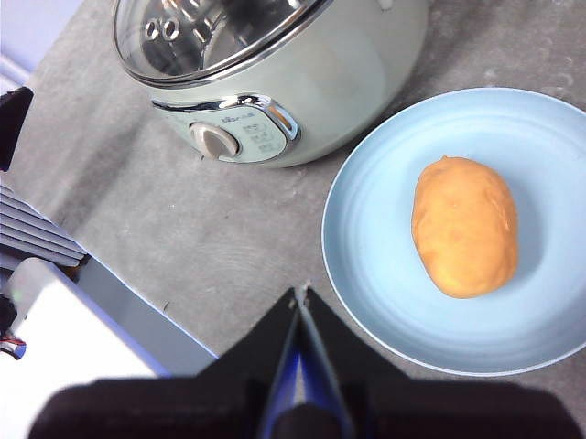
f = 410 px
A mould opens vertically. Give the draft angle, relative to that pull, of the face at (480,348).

64°.

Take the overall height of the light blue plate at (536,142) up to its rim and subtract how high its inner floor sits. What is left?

1.9 cm.

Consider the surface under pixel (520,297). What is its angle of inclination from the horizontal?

2°.

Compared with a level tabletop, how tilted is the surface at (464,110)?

42°.

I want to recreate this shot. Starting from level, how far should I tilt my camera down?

55°.

